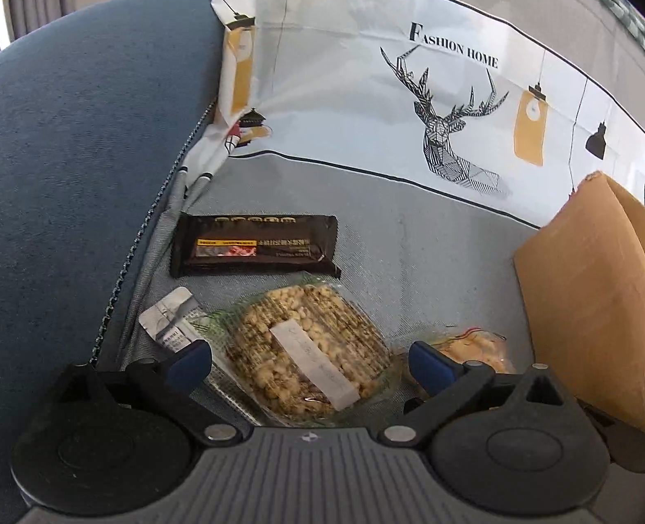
Work out how far the spot at pixel x=427, y=76 is from the camera's viewpoint. In centimetres, please. Answer in JSON.
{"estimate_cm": 31.4}
does the spot at pixel x=438, y=142 sit further than 27 cm away from the lens
Answer in JSON.
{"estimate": true}
Which one is more in the foreground, the spot at pixel x=426, y=98 or the spot at pixel x=464, y=345? Answer in JSON.
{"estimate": "spot at pixel x=464, y=345"}
How far does the spot at pixel x=262, y=34 lie from the point of view of this shot in centimetres? Answer in JSON.
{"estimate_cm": 29.4}
what is the distance from camera to the spot at pixel x=209, y=120 minus the distance to the spot at pixel x=150, y=206
In centimetres, please. Answer in JSON.
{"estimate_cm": 8.8}
how far is it the spot at pixel x=438, y=142 to the spot at pixel x=209, y=120
In centimetres, please. Answer in JSON.
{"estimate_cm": 27.1}
The spot at pixel x=427, y=76 to the spot at pixel x=464, y=345, how far in centimetres? Answer in JSON.
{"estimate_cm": 32.3}
Measure how far the spot at pixel x=150, y=206 and the spot at pixel x=426, y=98 are from each other. In centimetres, please. Answer in JSON.
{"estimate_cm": 33.4}
